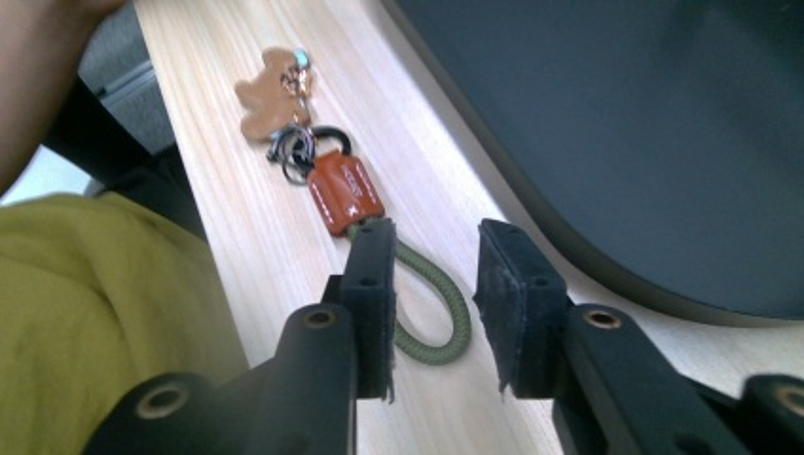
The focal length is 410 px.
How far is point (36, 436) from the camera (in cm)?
19.2
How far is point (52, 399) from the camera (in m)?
0.201
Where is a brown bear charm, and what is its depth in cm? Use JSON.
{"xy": [272, 95], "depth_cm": 20.9}
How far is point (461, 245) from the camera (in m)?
0.168
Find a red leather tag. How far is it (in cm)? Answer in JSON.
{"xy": [342, 188], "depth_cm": 17.8}
